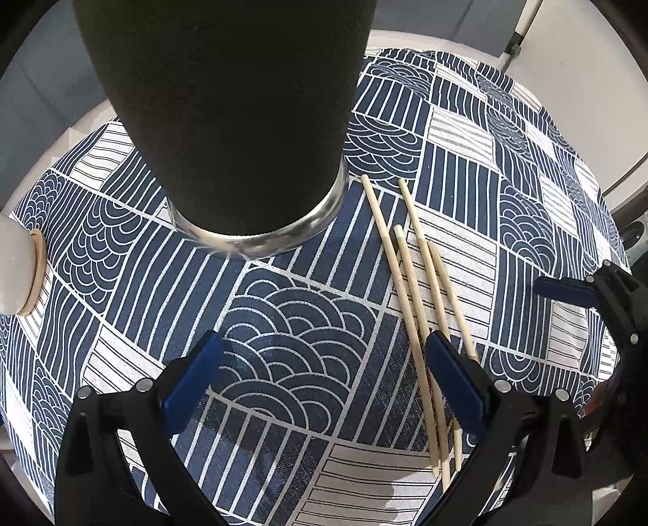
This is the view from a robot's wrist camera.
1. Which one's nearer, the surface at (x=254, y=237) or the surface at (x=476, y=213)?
The surface at (x=254, y=237).
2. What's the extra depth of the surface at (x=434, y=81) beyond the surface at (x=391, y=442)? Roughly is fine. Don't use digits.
Twelve centimetres.
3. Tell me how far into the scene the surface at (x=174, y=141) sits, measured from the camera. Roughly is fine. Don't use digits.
Six centimetres.
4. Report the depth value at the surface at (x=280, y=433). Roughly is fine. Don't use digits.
Ten centimetres.
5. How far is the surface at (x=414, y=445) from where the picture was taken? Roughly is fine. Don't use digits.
Ten centimetres.
